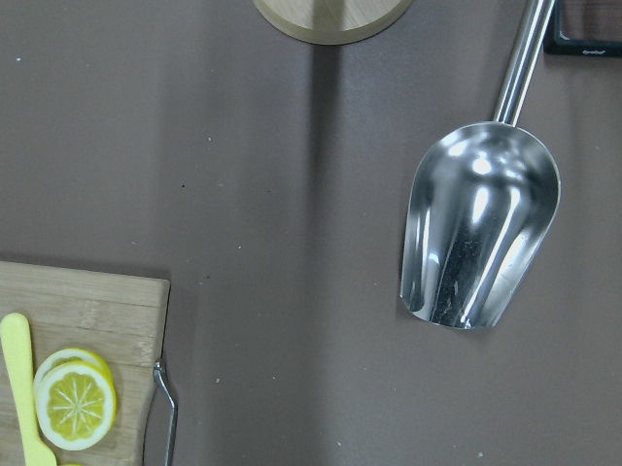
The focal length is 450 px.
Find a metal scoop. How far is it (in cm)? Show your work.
Pixel: (482, 224)
Opposite edges: (443, 138), (560, 192)
Apparent size = sqrt((560 - 443)^2 + (192 - 138)^2) = 129 px
Physical size: about 8.5 cm
Depth = focal length * physical size / apparent size = 450 * 8.5 / 129 = 29.7 cm
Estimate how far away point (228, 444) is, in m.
0.34
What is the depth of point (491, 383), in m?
0.33
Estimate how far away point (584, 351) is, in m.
0.33
